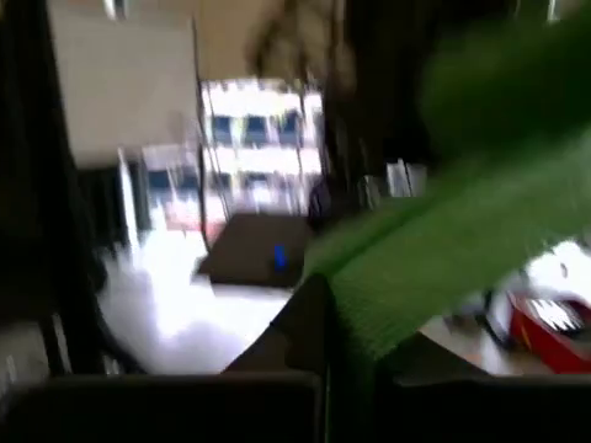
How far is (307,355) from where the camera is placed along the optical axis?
0.208 ft

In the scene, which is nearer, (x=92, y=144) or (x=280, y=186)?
(x=92, y=144)

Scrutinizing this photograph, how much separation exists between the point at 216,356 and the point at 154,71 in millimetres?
2026

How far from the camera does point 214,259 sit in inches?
40.21

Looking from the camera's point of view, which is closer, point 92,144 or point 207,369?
point 207,369

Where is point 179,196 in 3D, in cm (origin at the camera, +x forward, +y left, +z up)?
(341.9, 100.7, 21.8)

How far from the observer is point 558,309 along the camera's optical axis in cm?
230.7

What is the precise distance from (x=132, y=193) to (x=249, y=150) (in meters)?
1.031

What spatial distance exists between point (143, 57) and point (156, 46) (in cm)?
14.9

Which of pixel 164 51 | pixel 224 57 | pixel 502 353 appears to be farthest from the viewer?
pixel 224 57

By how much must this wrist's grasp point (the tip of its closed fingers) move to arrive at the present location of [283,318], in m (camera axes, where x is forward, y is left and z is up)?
(-0.033, 0.012, 0.000)

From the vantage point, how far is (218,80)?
3282 mm

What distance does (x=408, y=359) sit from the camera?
0.062m

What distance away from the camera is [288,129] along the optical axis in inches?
134.71

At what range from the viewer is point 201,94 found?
10.683 ft

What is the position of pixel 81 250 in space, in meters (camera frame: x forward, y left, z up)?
(0.503, 0.274, -0.037)

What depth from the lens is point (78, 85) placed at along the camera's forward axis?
94.57 inches

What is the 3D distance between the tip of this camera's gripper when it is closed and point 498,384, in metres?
0.074

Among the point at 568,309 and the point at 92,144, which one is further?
the point at 92,144

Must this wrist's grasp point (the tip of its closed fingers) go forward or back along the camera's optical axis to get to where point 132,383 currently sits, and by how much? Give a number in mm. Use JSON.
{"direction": "back", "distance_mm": 74}

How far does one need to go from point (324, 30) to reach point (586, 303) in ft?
9.250

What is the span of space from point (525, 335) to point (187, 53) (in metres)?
2.992

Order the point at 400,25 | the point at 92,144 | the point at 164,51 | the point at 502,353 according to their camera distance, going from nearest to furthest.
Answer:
the point at 400,25, the point at 502,353, the point at 92,144, the point at 164,51

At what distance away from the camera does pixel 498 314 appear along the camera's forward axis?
2.514 metres

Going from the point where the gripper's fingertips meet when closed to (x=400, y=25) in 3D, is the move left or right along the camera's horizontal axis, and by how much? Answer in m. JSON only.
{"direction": "right", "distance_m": 0.043}

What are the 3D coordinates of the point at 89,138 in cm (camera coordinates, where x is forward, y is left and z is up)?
(252.7, 132.9, 53.5)

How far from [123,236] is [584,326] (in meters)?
3.085
